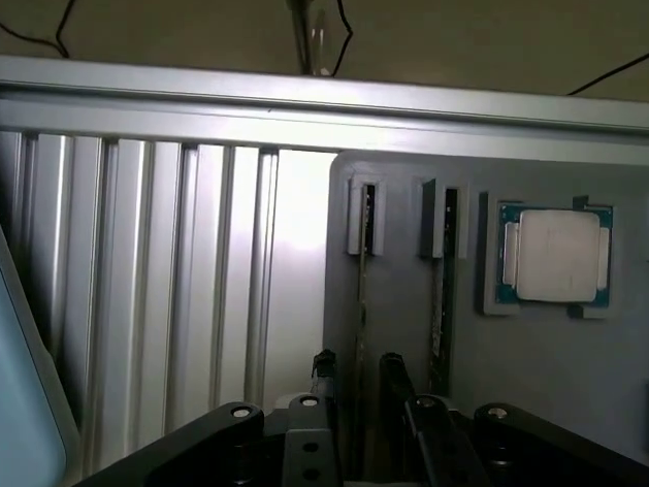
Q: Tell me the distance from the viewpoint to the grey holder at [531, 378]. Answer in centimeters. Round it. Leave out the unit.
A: 20
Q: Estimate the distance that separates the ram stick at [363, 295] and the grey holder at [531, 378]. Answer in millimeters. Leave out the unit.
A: 92
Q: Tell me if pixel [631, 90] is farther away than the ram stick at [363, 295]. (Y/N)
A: Y.
